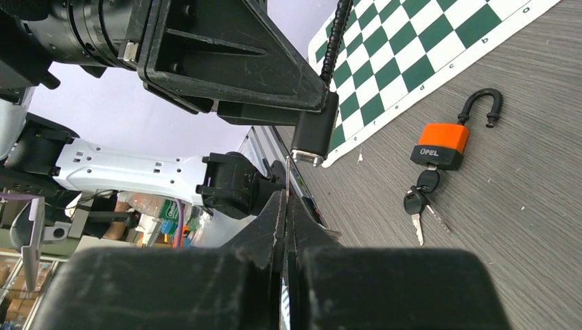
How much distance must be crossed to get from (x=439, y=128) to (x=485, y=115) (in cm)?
4.1

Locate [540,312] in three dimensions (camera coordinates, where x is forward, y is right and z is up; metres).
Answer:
(0.204, 0.172, -0.102)

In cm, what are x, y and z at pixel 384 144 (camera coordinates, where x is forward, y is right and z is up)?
(37.3, 11.6, 2.7)

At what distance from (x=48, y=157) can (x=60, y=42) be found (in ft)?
0.909

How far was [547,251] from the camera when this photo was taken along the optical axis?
0.211 metres

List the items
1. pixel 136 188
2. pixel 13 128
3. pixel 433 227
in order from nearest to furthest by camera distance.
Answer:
pixel 433 227
pixel 13 128
pixel 136 188

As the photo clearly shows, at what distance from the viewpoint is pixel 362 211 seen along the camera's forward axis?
0.370 metres

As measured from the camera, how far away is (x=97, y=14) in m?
0.167

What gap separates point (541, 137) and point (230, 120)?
0.801 ft

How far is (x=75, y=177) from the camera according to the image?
15.48 inches

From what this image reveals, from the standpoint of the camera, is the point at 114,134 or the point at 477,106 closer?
the point at 477,106

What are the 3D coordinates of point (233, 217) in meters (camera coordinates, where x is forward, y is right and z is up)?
(0.466, -0.094, -0.081)

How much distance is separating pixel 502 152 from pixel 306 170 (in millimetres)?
295

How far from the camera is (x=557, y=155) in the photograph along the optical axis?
22.3cm

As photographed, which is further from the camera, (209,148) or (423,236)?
(209,148)

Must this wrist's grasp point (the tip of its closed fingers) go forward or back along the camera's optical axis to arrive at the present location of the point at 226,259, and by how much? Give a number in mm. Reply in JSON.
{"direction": "back", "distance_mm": 116}

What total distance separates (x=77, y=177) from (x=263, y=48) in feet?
1.244

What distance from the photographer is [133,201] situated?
775mm

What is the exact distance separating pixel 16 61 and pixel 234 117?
14.7cm

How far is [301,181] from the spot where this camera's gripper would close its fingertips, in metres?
0.354

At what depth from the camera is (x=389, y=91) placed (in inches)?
15.48

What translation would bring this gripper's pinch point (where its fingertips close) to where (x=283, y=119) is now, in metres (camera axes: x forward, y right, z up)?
(0.028, -0.002, 0.045)

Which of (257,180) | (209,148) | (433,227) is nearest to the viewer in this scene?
(433,227)

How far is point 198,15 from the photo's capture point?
0.487 feet

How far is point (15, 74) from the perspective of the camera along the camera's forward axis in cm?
19.5

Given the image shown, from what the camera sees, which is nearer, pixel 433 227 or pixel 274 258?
pixel 274 258

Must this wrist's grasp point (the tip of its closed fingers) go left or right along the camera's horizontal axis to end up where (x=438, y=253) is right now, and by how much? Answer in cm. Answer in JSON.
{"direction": "right", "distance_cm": 2.0}
